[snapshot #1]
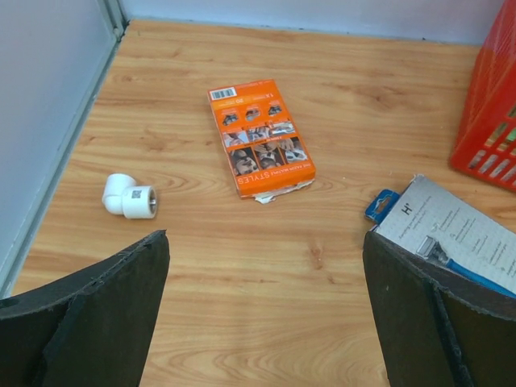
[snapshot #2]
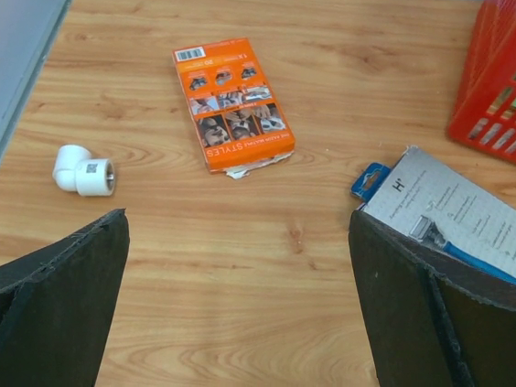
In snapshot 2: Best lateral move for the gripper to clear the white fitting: right.
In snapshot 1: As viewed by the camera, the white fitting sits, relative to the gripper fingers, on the left.
